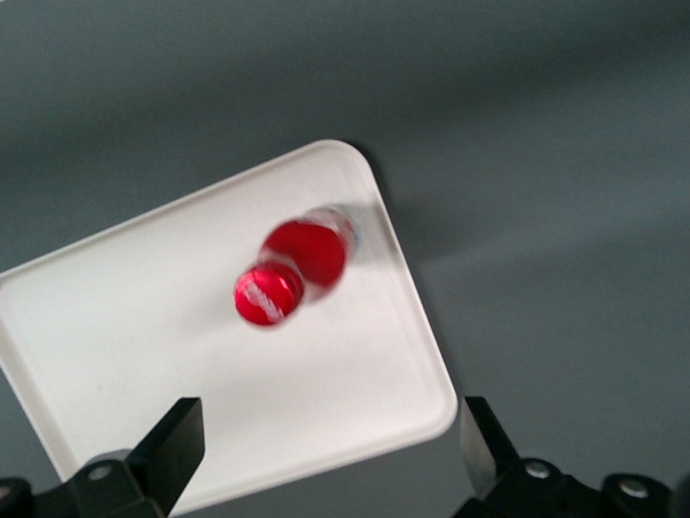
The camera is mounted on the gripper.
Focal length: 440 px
- Find the distance between the point at (221, 294) and the camera. Round it.
- Somewhere near 38 cm.
- How far off is the tray located at (122, 334) from the point at (573, 296)? Round it.
- Around 39 cm, point to point.
- Work out how far the tray located at (122, 334) is from the camera's viewpoint. Round it.
- That's 39 cm.
- Of the bottle located at (293, 270) and the point at (196, 56), is the latter farther from the camera?
- Yes.
